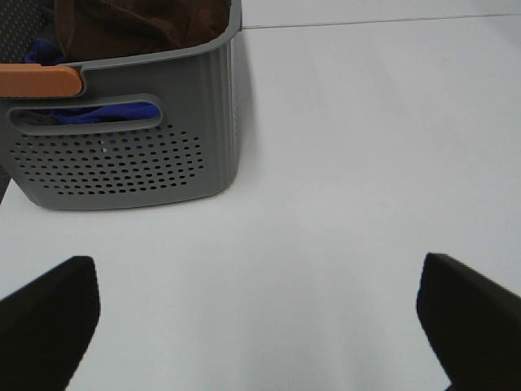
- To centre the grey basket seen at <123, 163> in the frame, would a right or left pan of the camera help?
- Left.
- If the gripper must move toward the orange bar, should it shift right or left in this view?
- Left.
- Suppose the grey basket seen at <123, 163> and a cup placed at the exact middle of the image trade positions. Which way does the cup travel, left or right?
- Left.
